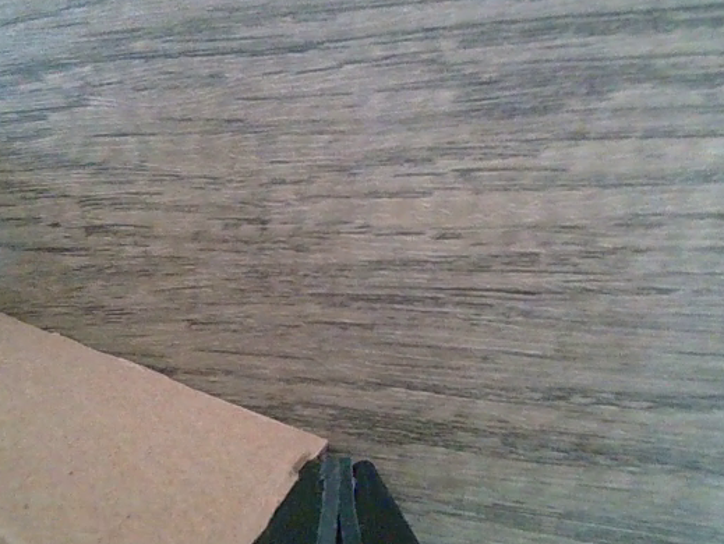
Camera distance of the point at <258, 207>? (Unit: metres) 0.095 m
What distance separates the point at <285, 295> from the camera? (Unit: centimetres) 9.6 cm
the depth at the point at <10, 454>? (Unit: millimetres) 71 mm
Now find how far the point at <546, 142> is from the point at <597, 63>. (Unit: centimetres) 1.3 cm
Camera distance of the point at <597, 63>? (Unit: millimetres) 81 mm
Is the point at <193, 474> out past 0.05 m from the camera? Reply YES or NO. YES
